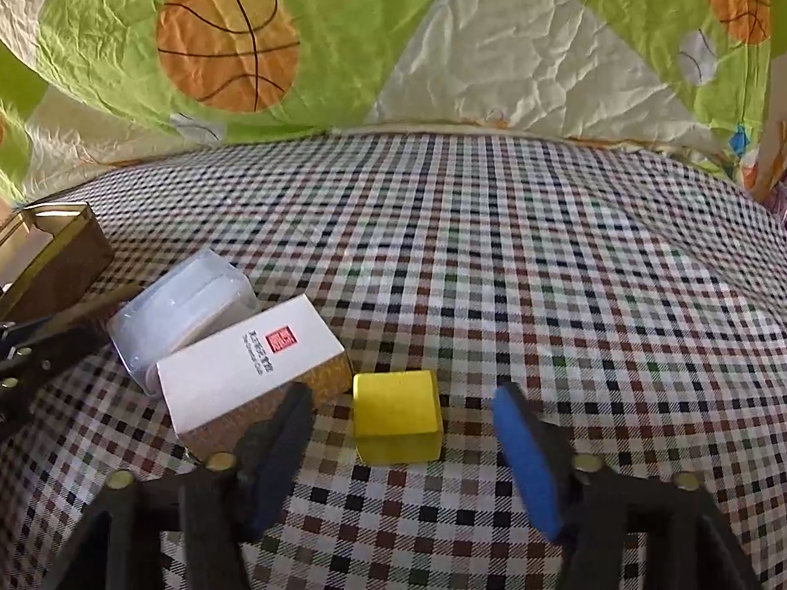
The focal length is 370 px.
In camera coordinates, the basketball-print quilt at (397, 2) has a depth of 9 in.
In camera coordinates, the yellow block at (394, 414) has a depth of 4 in.
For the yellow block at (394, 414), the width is 1 in.
